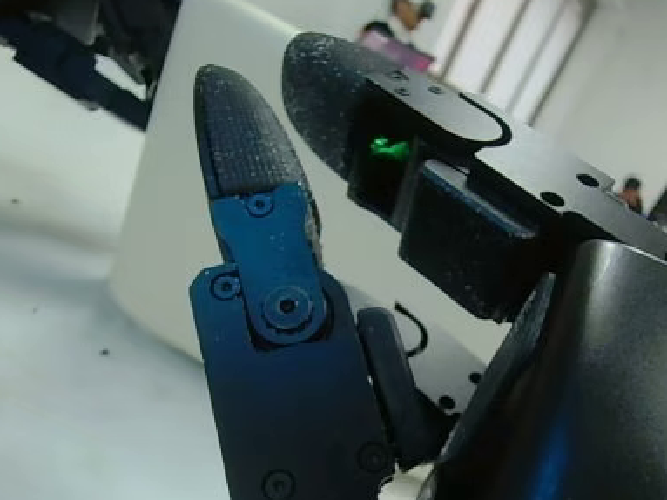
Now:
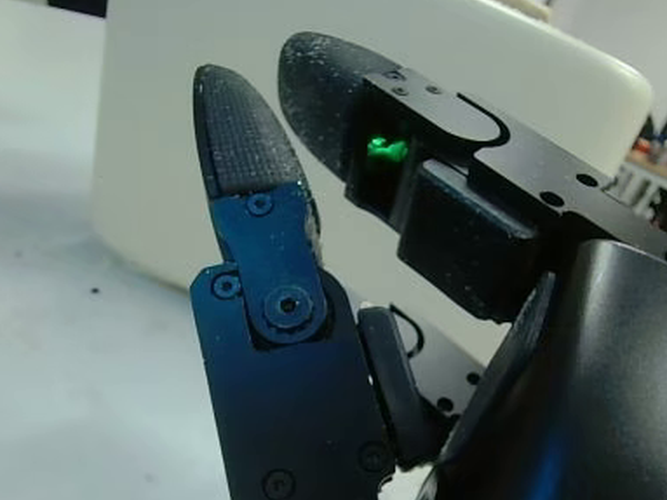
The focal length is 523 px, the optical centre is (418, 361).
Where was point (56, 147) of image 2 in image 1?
[79, 199]
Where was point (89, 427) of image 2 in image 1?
[88, 496]
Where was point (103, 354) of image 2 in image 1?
[107, 419]
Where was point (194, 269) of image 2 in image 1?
hidden
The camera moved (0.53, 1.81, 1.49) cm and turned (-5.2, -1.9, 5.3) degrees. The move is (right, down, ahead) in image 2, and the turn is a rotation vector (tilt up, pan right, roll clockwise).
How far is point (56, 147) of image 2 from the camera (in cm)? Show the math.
Match in image 1: (79, 199)
Lens distortion: small
With the camera's turn undone = (79, 199) rotated by (5.2, 1.9, -5.3) degrees = (78, 182)
Shift in y = 182 - 147 = 35 px
Pixels from centre = 182 - 361 = -179 px
Depth = (focal length * move down - pixels from centre * move ahead) / shift = (523 * 1.81 - (-179) * 1.49) / 35 = (946.63 - (-266.71)) / 35 = 1213.34 / 35 = 34.7 cm
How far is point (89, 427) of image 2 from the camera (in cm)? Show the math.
Match in image 1: (88, 496)
Lens distortion: small
With the camera's turn undone = (88, 496) rotated by (5.2, 1.9, -5.3) degrees = (129, 472)
Shift in y = 472 - 427 = 45 px
Pixels from centre = 472 - 361 = 111 px
Depth = (focal length * move down - pixels from centre * move ahead) / shift = (523 * 1.81 - 111 * 1.49) / 45 = (946.63 - 165.39) / 45 = 781.24 / 45 = 17.4 cm
